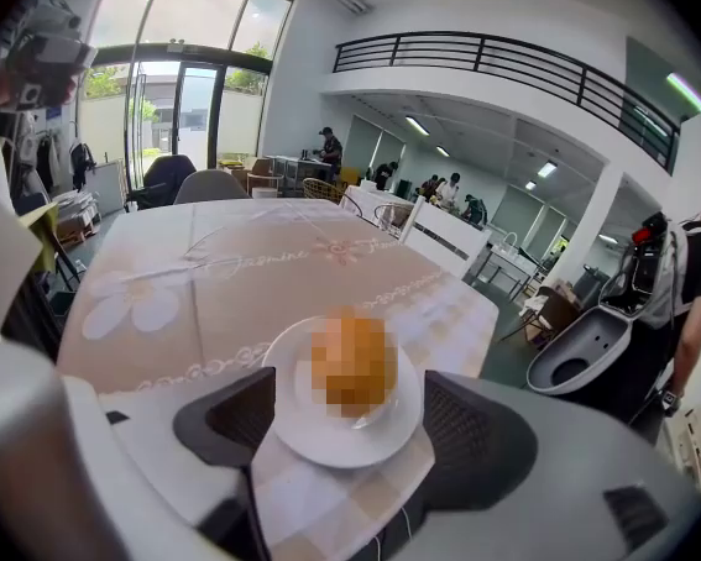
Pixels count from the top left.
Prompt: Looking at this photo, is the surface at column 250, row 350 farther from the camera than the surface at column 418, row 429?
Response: yes

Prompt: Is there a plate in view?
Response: yes

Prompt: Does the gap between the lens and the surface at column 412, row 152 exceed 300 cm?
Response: yes

